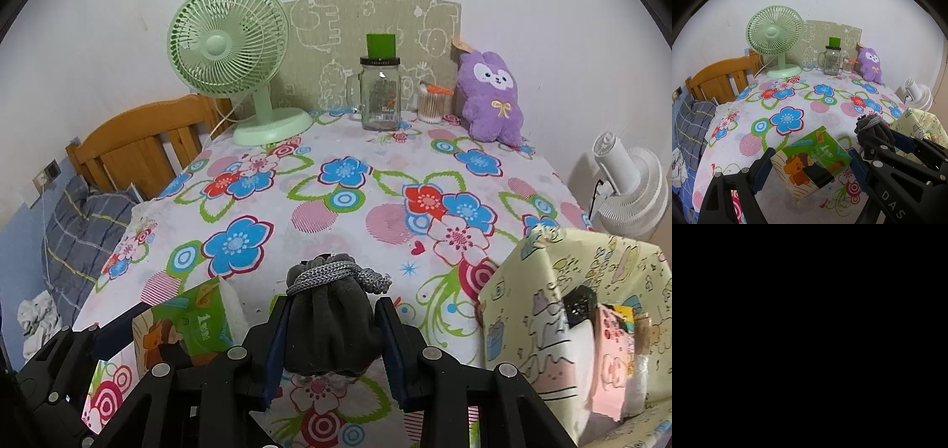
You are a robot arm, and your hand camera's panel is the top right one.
The distance between the lens and the point at (x=832, y=91) is 0.35 m.
Between the purple plush toy at (x=870, y=65) and the flowered tablecloth at (x=792, y=96), the one that lies farther from the camera is the purple plush toy.
The distance between the lens and the point at (x=795, y=109) is 0.28 m.
Looking through the camera, the green desk fan at (x=777, y=43) is about 0.29 m away.
